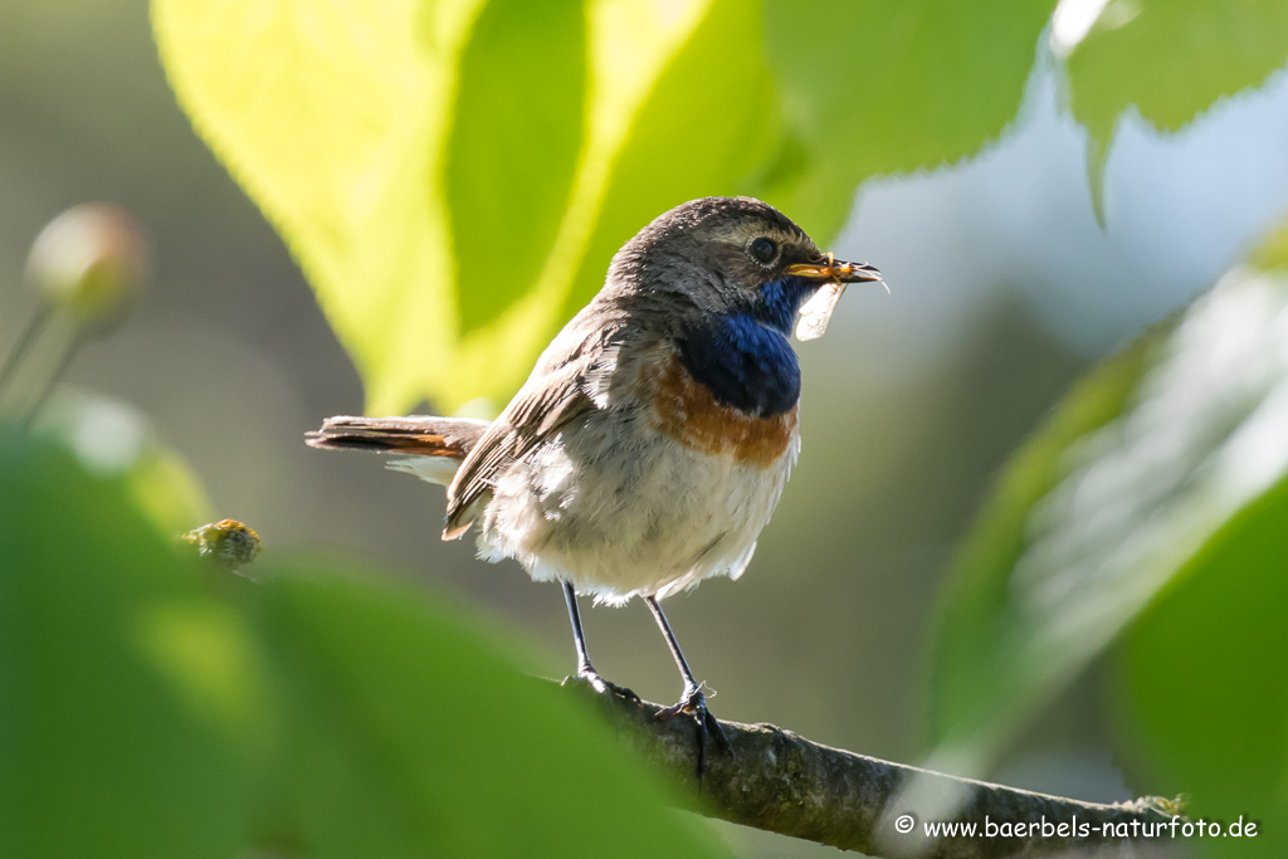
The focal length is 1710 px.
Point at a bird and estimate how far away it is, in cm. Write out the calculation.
Location: (639, 421)
Edges: (496, 560), (805, 235)
Apparent size = √((805 - 496)² + (560 - 235)²) = 448 px
Real size ≈ 9.3 cm
Depth = focal length · real size / apparent size = 1710 · 9.3 / 448 = 35.5 cm
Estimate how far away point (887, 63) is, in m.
0.188
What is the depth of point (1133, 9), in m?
0.185
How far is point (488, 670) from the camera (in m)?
0.160
